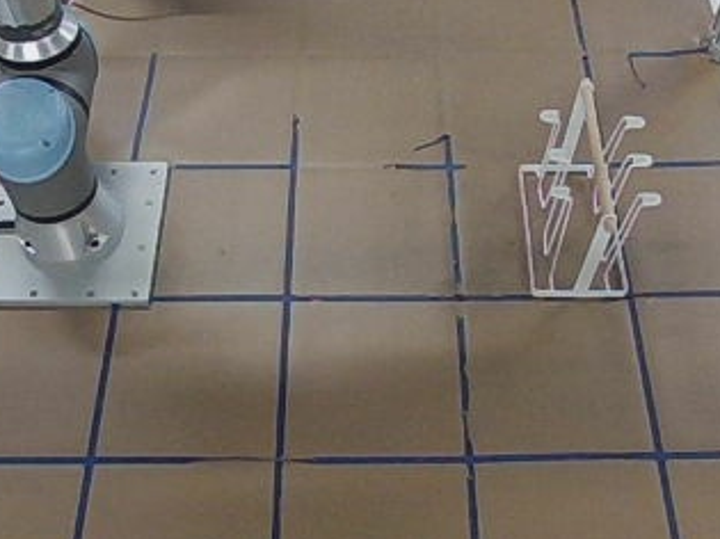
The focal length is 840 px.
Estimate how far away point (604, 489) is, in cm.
103.8
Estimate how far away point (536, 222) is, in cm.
123.7
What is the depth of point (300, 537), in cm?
101.5
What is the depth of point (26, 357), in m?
1.141
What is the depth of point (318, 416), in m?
1.092
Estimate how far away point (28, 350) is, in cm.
114.5
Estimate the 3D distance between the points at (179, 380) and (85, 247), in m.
0.238
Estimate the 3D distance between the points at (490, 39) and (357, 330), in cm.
61.4
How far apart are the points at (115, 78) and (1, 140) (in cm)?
41.9
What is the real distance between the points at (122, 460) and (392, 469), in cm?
34.0
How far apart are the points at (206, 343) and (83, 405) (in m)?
0.179
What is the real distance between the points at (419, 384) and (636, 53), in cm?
72.4
